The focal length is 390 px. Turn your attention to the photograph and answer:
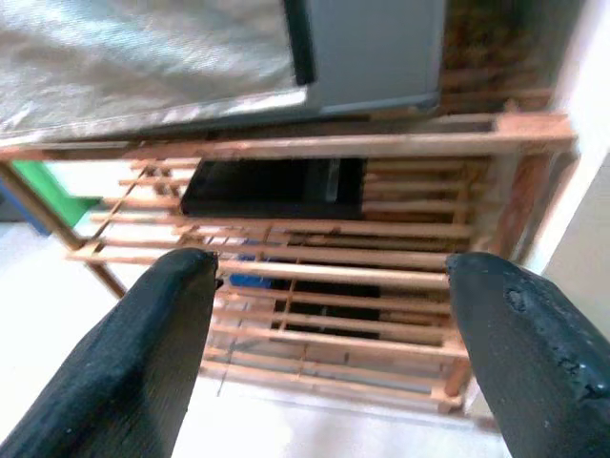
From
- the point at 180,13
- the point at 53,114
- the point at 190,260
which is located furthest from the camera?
the point at 53,114

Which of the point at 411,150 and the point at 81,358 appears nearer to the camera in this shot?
the point at 81,358

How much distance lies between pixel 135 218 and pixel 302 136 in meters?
0.437

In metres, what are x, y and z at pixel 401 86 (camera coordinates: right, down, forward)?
(0.075, -0.108, 0.301)

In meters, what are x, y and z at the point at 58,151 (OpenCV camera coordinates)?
(-0.256, -0.076, 0.397)

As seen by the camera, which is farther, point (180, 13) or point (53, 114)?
point (53, 114)

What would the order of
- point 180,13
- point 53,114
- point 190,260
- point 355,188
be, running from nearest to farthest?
point 190,260, point 180,13, point 53,114, point 355,188

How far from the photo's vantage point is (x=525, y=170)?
0.321 metres

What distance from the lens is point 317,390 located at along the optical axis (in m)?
0.807

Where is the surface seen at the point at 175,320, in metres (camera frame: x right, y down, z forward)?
(-0.024, 0.017, 0.070)

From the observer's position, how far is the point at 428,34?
0.273 m

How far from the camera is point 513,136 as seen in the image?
0.967 ft

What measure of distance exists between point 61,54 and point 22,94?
0.237 feet

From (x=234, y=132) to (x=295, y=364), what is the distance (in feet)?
2.030

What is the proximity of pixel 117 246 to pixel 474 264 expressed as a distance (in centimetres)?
63.0

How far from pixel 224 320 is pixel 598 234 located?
2.108 feet

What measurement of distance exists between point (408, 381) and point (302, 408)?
223mm

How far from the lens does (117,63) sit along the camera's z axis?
0.291 m

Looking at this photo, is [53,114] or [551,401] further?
[53,114]

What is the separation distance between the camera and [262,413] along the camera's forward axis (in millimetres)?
796

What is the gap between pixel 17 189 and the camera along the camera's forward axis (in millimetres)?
517

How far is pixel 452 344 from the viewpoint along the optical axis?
0.579m

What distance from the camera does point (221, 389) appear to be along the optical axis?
0.845 meters
